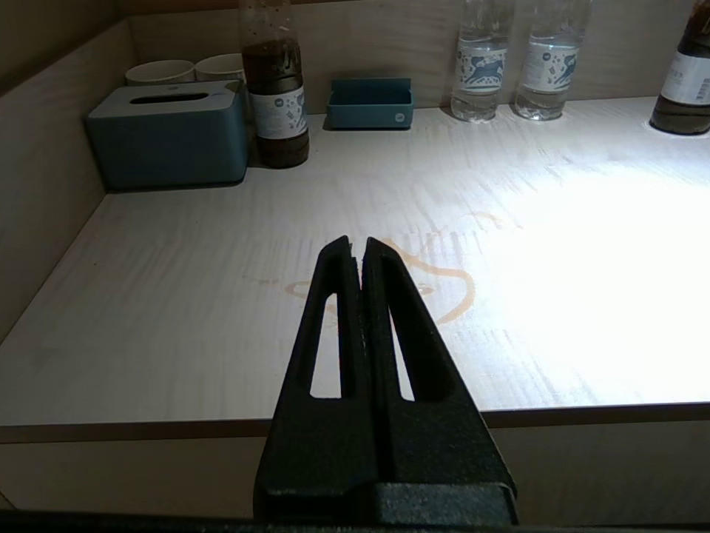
1. How far is the spot at pixel (560, 85) from me, looking through this camera? Measure in cm. Leave out the unit.
65.9
2. Check whether the distance from the camera to the orange-brown squiggle stain @ (470, 287) is below 80 cm.
yes
3. ok so the spot at pixel (594, 284) and the spot at pixel (544, 385), which one is further away from the camera in this shot
spot at pixel (594, 284)
4. Estimate how far from the lens the spot at pixel (130, 210) is. Measure in cm. Leave out the unit.
51.5
5. What's the depth of the spot at pixel (319, 107) in this frame? Measure in cm. Leave out the unit.
71.3
